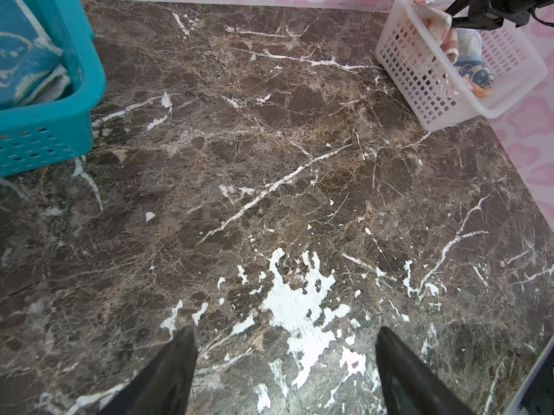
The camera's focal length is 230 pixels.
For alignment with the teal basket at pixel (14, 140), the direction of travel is left.
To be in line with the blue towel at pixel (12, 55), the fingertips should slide 10.0in to the left.
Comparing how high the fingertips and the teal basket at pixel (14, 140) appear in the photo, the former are lower.
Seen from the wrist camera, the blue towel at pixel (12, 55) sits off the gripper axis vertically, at 4.3in up.
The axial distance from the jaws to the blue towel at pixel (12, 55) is 7.8in.
